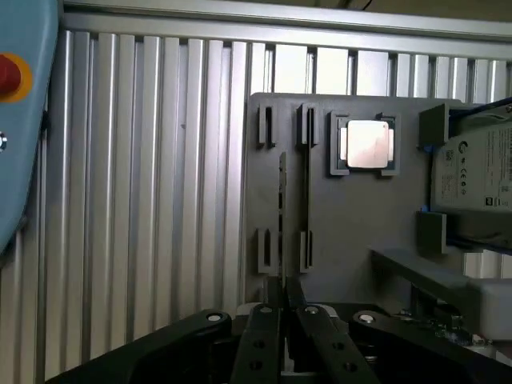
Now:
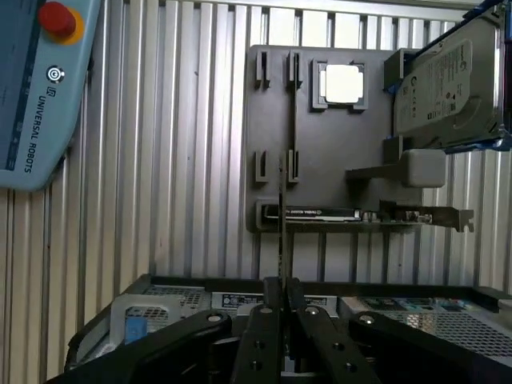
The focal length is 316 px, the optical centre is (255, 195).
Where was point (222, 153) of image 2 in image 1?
[215, 227]
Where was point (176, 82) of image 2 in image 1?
[158, 139]
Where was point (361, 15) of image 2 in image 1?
[389, 53]
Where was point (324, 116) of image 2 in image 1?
[344, 182]
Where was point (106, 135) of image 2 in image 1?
[69, 206]
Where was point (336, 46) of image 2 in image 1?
[359, 91]
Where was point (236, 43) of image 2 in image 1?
[233, 87]
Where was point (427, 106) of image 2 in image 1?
[485, 187]
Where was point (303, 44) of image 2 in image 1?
[318, 90]
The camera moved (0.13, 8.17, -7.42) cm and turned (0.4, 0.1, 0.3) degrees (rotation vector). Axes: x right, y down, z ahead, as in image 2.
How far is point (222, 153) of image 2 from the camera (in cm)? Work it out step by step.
Match in image 1: (215, 227)
Lens distortion: small
Without the rotation = (215, 227) rotated by (-0.4, -0.1, -0.3) degrees = (215, 229)
Shift in y = 229 - 153 = 76 px
Pixels from centre = 229 - 195 = 34 px
Depth = (focal length * move down - pixels from centre * move ahead) / shift = (316 * 8.17 - 34 * (-7.42)) / 76 = (2581.72 - (-252.28)) / 76 = 2834 / 76 = 37.3 cm
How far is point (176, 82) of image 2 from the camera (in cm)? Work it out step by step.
Match in image 1: (158, 139)
Lens distortion: small
Without the rotation = (158, 139) rotated by (-0.4, -0.1, -0.3) degrees = (157, 142)
Shift in y = 142 - 82 = 60 px
Pixels from centre = 142 - 195 = -53 px
Depth = (focal length * move down - pixels from centre * move ahead) / shift = (316 * 8.17 - (-53) * (-7.42)) / 60 = (2581.72 - 393.26) / 60 = 2188.46 / 60 = 36.5 cm
